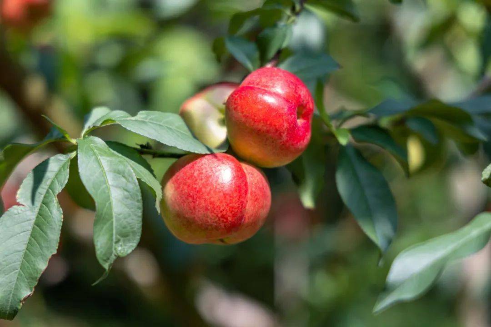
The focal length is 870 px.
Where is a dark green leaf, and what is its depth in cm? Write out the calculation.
Position in the image: (111, 199)
Endpoints: (96, 137), (122, 256)
Size in the image = sqrt((122 - 96)**2 + (256 - 137)**2) = 122 px
Real size ~ 6.3 cm
Distance from the camera = focal length * real size / size in the image = 870 * 6.3 / 122 = 44.9 cm
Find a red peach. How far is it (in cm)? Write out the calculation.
Position in the image: (214, 199)
Endpoints: (163, 196), (270, 202)
Size in the image = sqrt((270 - 163)**2 + (202 - 196)**2) = 107 px
Real size ~ 6.1 cm
Distance from the camera = focal length * real size / size in the image = 870 * 6.1 / 107 = 49.6 cm
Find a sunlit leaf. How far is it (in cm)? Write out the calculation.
Position in the image: (157, 129)
Endpoints: (99, 117), (226, 146)
Size in the image = sqrt((226 - 99)**2 + (146 - 117)**2) = 130 px
Real size ~ 7.3 cm
Distance from the camera = focal length * real size / size in the image = 870 * 7.3 / 130 = 48.9 cm
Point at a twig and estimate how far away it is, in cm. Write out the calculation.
Position in the image: (158, 153)
Endpoints: (132, 148), (187, 154)
Size in the image = sqrt((187 - 132)**2 + (154 - 148)**2) = 55 px
Real size ~ 3.2 cm
Distance from the camera = focal length * real size / size in the image = 870 * 3.2 / 55 = 50.6 cm
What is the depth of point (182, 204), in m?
0.489
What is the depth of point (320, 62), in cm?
54.1
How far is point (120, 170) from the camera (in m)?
0.458
